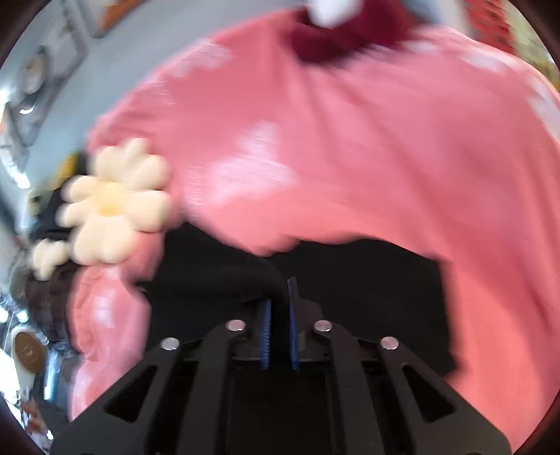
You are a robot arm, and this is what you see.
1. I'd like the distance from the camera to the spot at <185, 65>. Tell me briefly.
About 569 mm.
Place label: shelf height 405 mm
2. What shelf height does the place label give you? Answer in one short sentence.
The label gives a shelf height of 405 mm.
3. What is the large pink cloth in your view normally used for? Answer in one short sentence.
It is normally used to cover a bed or keep someone warm.
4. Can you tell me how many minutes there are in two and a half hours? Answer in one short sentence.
There are 150 minutes in two and a half hours.
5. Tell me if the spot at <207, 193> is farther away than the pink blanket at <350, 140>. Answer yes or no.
yes
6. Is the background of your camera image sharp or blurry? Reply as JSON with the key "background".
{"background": "blurry"}
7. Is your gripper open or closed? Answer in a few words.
It looks nearly closed.
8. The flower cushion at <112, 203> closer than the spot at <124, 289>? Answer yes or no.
no
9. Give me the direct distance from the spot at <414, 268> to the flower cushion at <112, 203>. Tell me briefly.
Estimated: 870 mm.
